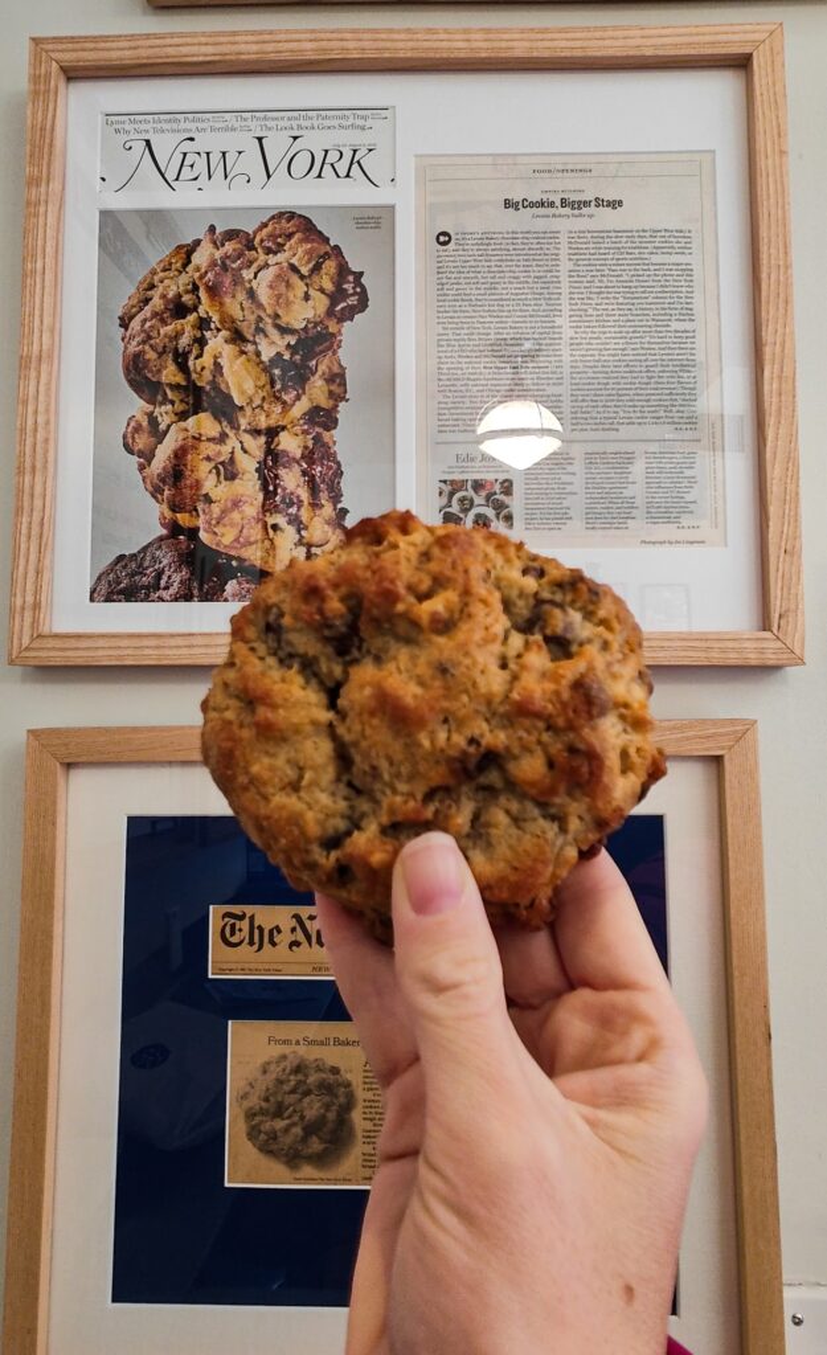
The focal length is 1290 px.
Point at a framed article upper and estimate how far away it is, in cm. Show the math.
Position in the image: (405, 56)
Opposite edges: (25, 305), (790, 273)
Apparent size = √((790 − 25)² + (305 − 273)²) = 766 px
Physical size ≈ 46.0 cm
Distance from the camera = focal length × physical size ÷ apparent size = 1290 × 46.0 ÷ 766 = 77.5 cm
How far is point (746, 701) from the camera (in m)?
0.755
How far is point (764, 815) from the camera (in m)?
0.754
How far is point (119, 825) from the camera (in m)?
0.759
